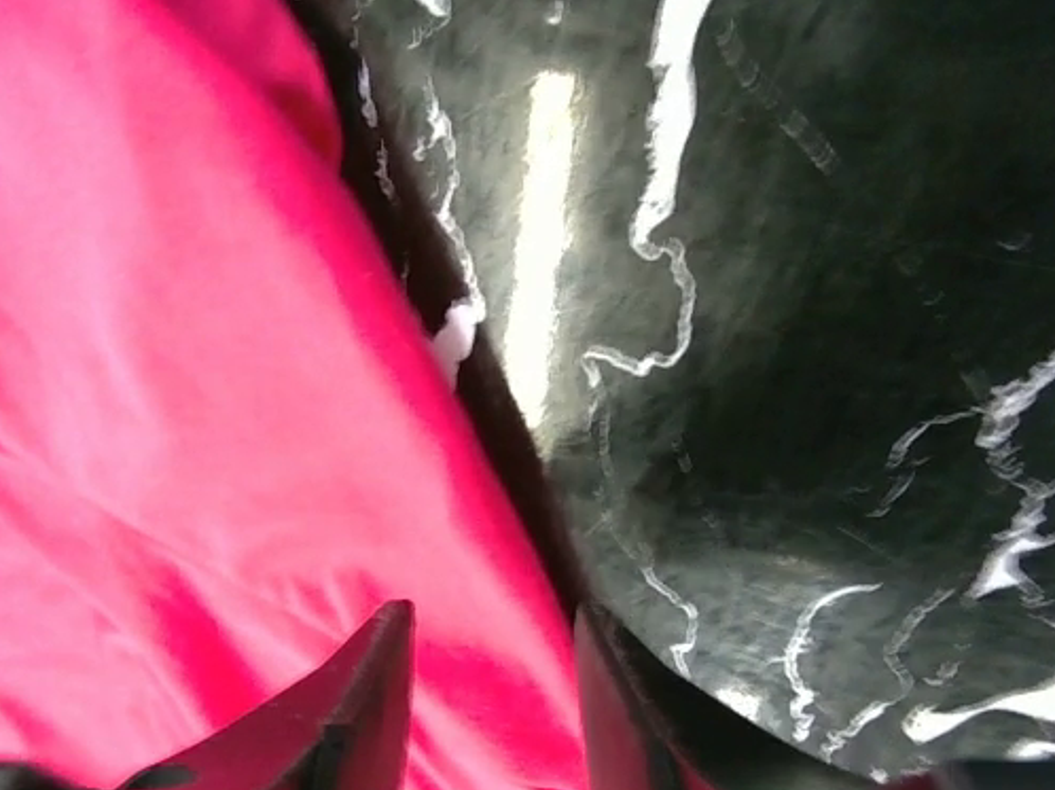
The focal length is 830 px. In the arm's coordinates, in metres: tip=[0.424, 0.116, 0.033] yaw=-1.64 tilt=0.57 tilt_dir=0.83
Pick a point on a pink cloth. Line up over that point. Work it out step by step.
Pink cloth: pixel (181, 447)
Going straight down, the gripper lands at: (538, 561)
Error right in the image ≈ -0.089 m
Error up in the image ≈ 0.008 m
Image right, in the arm's axes = (cos(yaw), sin(yaw)) = (cos(-1.64), sin(-1.64)) = (-0.069, -0.998)
Image up, in the arm's axes = (-sin(yaw), cos(yaw)) = (0.998, -0.069)
Move = error right × image right + error up × image up = -0.089 × (-0.069, -0.998) + 0.008 × (0.998, -0.069) = (0.014, 0.088) m
New position = tip + move = (0.424, 0.116) + (0.014, 0.088) = (0.438, 0.204) m
Distance to move = √(0.014² + 0.088²) = 0.089 m
Lined up before moving (within 0.02 m)? 0.089 ≥ 0.02, so no
